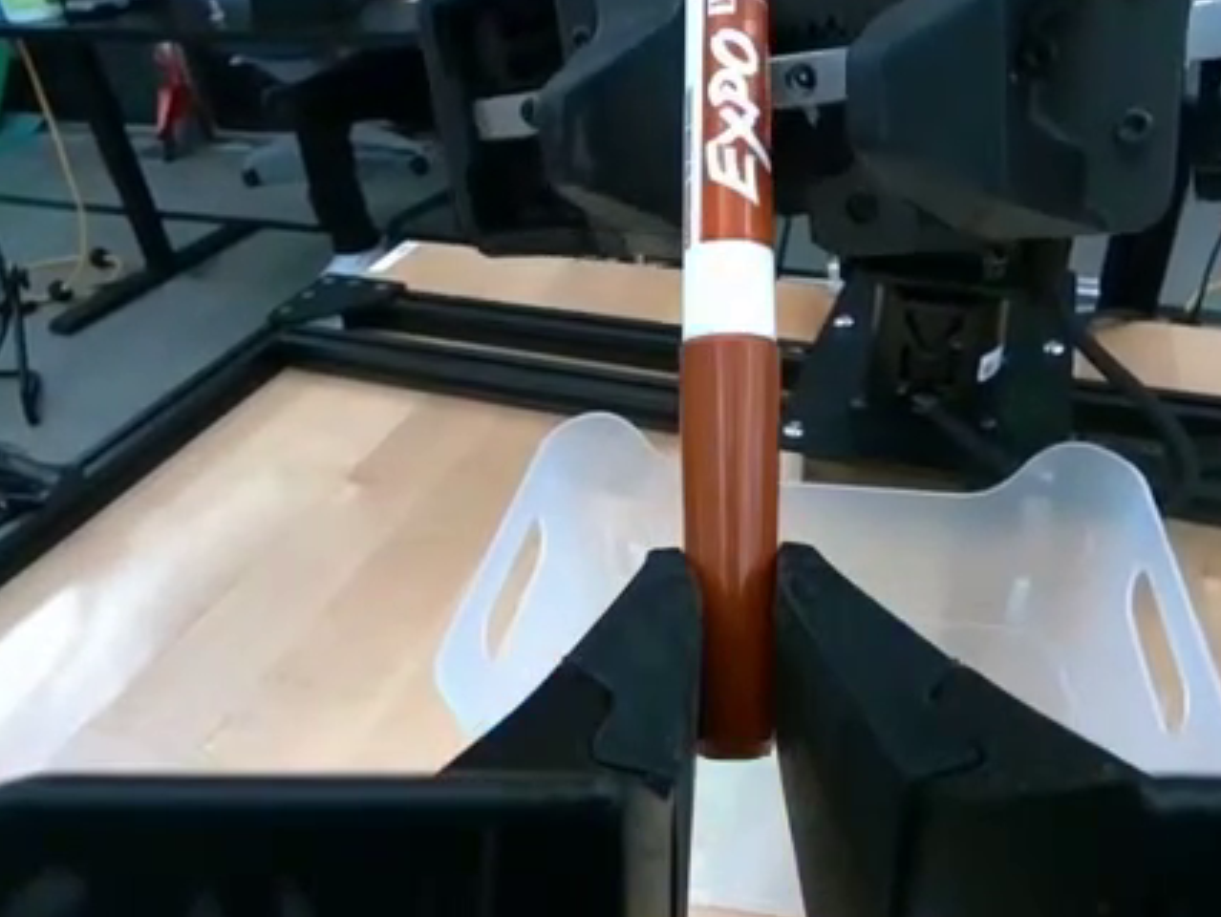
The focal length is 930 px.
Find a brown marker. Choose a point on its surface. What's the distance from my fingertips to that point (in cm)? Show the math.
Where the fingertips would meet: pixel (733, 597), depth ≈ 11.0 cm
Brown marker: pixel (726, 382), depth ≈ 10.6 cm
Forward = object depth - fingertip depth = 10.6 - 11.0 = -0.4 cm
Right of the fingertips ≈ -0.1 cm
Down from the fingertips ≈ -2.5 cm
Distance = √(forward² + right² + down²) = √((-0.4)² + (-0.1)² + (-2.5)²) = 2.5 cm
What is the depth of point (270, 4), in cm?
176.7
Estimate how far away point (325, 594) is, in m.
0.382
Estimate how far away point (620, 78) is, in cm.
14.0
